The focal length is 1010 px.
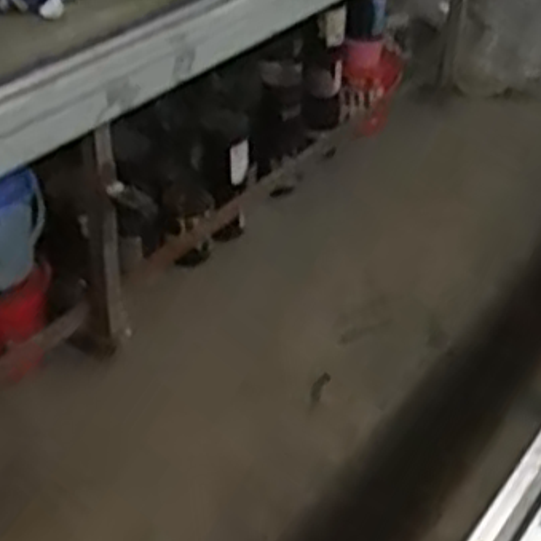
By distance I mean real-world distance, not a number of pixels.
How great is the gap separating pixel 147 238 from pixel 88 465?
1.596 ft

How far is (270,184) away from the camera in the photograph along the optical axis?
7.398 feet

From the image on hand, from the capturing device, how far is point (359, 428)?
1.87m

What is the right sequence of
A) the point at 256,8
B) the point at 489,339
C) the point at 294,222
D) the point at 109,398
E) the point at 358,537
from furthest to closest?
the point at 294,222, the point at 489,339, the point at 109,398, the point at 358,537, the point at 256,8

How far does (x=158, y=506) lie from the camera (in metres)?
1.77

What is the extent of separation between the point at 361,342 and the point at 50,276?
24.07 inches

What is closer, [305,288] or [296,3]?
[296,3]

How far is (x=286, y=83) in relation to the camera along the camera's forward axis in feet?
7.35

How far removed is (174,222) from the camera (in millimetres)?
2072

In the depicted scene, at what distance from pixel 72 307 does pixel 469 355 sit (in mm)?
792

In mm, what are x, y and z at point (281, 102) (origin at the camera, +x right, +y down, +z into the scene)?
(24, -372, 2233)

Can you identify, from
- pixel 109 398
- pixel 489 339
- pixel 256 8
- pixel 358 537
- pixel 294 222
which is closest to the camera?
pixel 256 8

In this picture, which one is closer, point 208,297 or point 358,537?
point 358,537

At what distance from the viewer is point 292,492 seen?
1782mm

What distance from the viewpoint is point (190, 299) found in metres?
2.14

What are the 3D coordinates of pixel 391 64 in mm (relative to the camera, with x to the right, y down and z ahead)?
(299, -509, 2462)

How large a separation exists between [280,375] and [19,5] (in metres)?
0.87

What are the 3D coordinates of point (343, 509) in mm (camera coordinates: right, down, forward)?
(125, 405, 1737)

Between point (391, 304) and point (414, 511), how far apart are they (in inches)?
20.16

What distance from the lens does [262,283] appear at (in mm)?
2292

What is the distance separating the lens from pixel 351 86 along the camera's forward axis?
236.2 cm

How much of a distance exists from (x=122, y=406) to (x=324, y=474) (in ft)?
1.35
